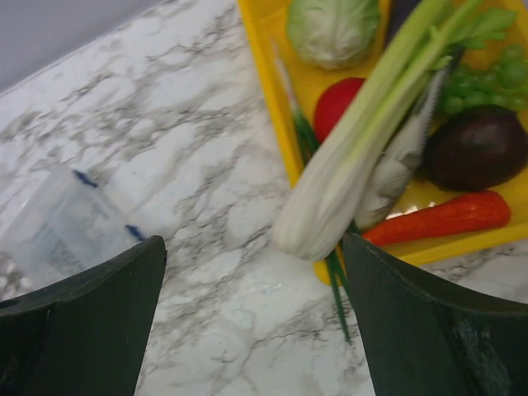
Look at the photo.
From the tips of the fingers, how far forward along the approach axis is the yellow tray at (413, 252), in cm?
Close to 6.1cm.

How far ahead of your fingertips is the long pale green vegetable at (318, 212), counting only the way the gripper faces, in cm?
The long pale green vegetable at (318, 212): 7.2cm.

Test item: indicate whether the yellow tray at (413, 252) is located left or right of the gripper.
Right, that's it.

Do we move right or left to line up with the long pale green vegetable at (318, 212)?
right

